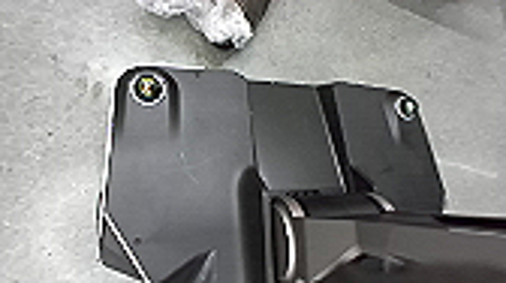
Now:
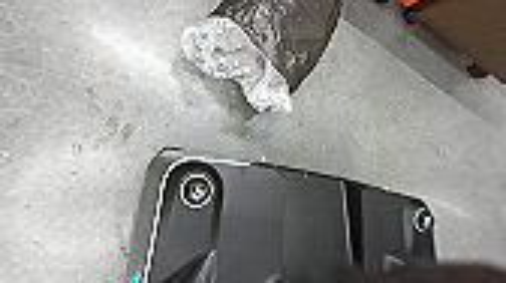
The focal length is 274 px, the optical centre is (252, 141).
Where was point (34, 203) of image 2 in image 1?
[15, 167]
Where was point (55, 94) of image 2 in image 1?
[20, 64]
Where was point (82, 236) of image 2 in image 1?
[68, 193]
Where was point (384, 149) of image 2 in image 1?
[368, 78]
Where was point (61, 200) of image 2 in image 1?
[42, 161]
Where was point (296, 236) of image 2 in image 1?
[270, 136]
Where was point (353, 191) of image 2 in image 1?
[325, 90]
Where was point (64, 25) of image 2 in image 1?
[20, 2]
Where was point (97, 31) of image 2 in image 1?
[53, 2]
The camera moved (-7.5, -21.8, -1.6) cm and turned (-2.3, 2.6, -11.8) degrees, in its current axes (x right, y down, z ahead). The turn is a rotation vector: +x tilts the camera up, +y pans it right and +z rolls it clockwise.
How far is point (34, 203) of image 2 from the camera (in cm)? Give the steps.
In image 1: (15, 167)
Lens distortion: small
Without the rotation = (15, 167) rotated by (2.3, -2.6, 11.8) degrees = (-7, 105)
Parallax in y = 105 − 203 = -98 px
Pixels from centre = 105 − 141 = -36 px
Depth = (focal length × move down − pixels from centre × move ahead) / parallax = (274 × (-21.8) − (-36) × (-1.6)) / (-98) = (-5973.2 − 57.6) / (-98) = -6030.8 / (-98) = 61.5 cm
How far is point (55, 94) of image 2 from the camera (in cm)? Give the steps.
In image 1: (20, 64)
Lens distortion: small
Without the rotation = (20, 64) rotated by (2.3, -2.6, 11.8) degrees = (17, -1)
Parallax in y = -1 − 94 = -95 px
Pixels from centre = -1 − 141 = -142 px
Depth = (focal length × move down − pixels from centre × move ahead) / parallax = (274 × (-21.8) − (-142) × (-1.6)) / (-95) = (-5973.2 − 227.2) / (-95) = -6200.4 / (-95) = 65.3 cm
